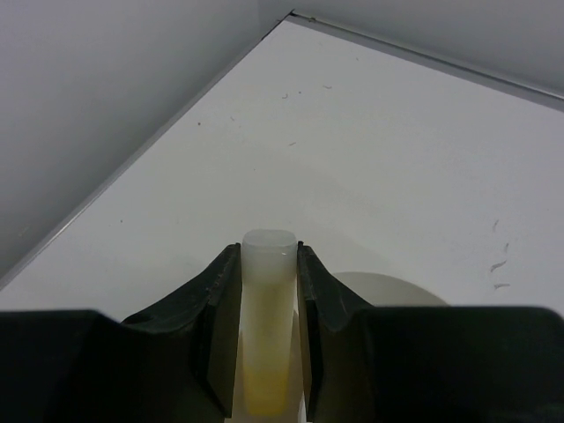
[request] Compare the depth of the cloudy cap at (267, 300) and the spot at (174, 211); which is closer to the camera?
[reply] The nearer one is the cloudy cap at (267, 300).
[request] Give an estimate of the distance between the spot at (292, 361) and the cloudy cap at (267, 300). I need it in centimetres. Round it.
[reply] Around 5 centimetres, point to point.
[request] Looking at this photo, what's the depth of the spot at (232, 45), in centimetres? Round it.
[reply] It's about 57 centimetres away.
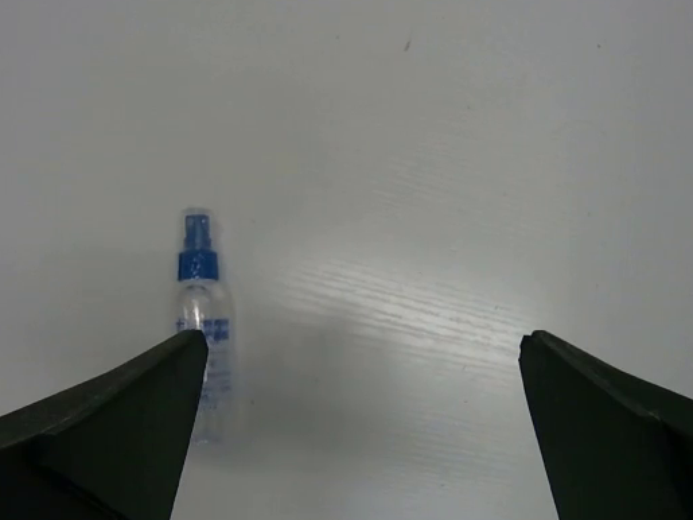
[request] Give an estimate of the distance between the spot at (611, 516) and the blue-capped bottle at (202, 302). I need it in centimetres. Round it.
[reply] Around 24 centimetres, point to point.
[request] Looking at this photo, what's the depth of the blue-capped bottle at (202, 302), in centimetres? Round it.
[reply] It's about 30 centimetres away.
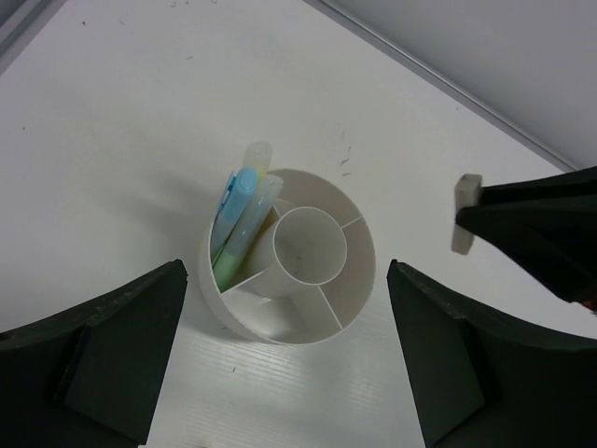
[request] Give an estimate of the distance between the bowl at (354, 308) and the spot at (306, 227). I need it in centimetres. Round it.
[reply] Around 8 centimetres, point to point.
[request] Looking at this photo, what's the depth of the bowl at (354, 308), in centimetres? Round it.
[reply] It's about 32 centimetres away.
